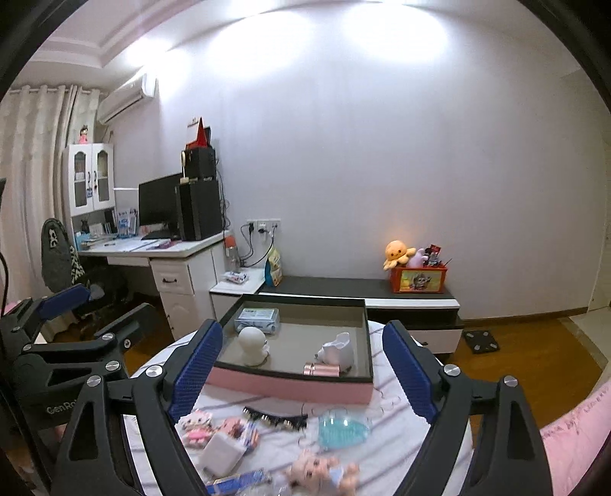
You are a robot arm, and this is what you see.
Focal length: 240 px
Does the spot at pixel (302, 175) or the spot at pixel (377, 423) sit farther from the camera? The spot at pixel (302, 175)
Could you estimate how far the spot at pixel (359, 208) is from the camera? No need to be exact. Don't use digits. One hundred thirty-nine centimetres
Not the pixel distance, the real one: how far is the spot at pixel (377, 423) from the spot at pixel (227, 197)? No need to be exact. Don't use digits. One hundred fifty-seven centimetres
For the log: distance between the spot at pixel (359, 208) and the spot at pixel (392, 293)? No need to be exact. Don't use digits. Fifty-five centimetres
What's the as-the-crow-flies distance from the spot at pixel (107, 274) to the spot at pixel (302, 175)? No need to be exact. Don't use digits. One hundred seventy centimetres
is the spot at pixel (107, 274) further away than 70 centimetres from cam Yes
What distance is the spot at pixel (392, 293) from the camera at? No need to be exact. Don't use digits. One hundred twenty-six centimetres
Give the depth of the spot at pixel (227, 197) relative to the camera. No need to be exact. Don't use digits. One hundred fifty-four centimetres
